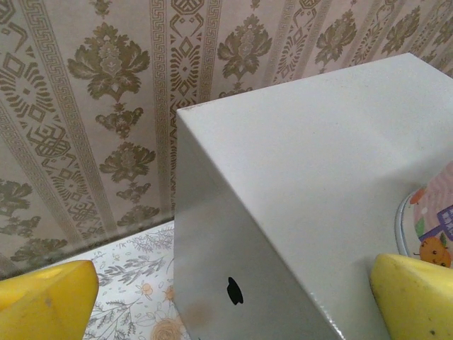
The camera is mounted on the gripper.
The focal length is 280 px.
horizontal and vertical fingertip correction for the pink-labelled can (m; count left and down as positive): -0.07, -0.01
